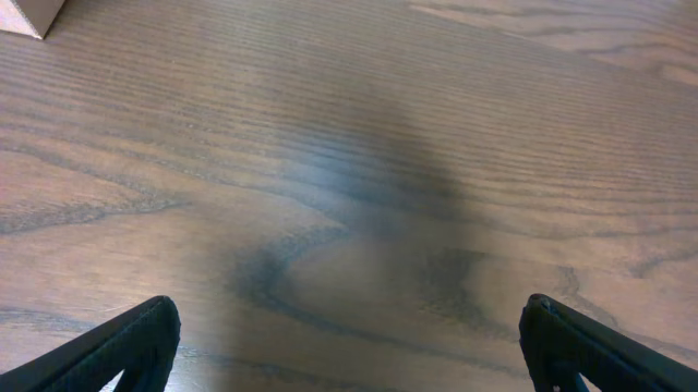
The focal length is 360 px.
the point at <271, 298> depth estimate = 6.4 in
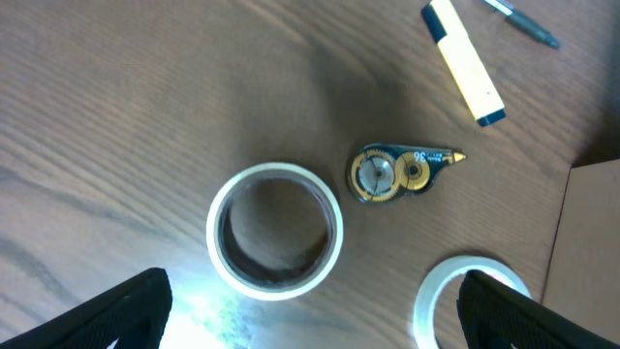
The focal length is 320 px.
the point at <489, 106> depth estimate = 10.2 in
